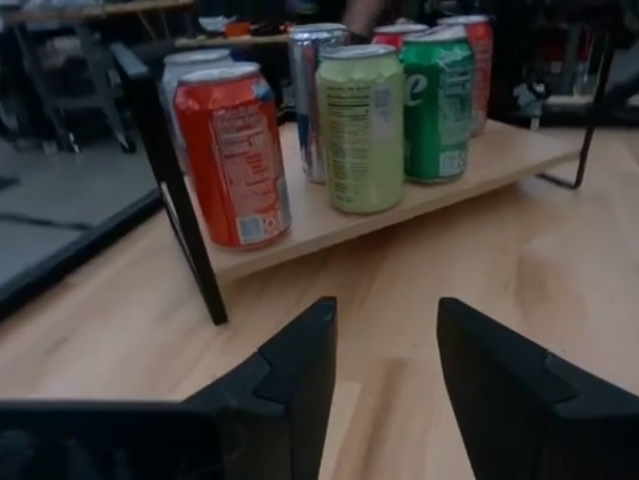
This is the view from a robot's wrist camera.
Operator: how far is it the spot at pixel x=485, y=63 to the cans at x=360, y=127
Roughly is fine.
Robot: 22 centimeters.
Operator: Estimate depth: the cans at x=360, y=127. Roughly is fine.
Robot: 31 centimeters.
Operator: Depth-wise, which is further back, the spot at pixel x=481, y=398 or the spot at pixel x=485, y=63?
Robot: The spot at pixel x=485, y=63.
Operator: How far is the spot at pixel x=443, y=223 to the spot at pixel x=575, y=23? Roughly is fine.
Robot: 27 centimeters.
